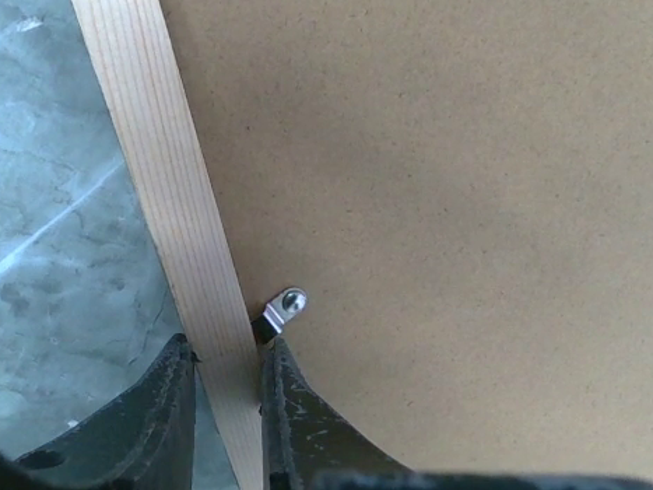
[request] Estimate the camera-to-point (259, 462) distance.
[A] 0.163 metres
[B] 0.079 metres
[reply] A
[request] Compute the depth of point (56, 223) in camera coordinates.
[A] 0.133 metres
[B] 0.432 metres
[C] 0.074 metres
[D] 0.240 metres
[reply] A
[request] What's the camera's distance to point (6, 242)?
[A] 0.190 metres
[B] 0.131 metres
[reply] B
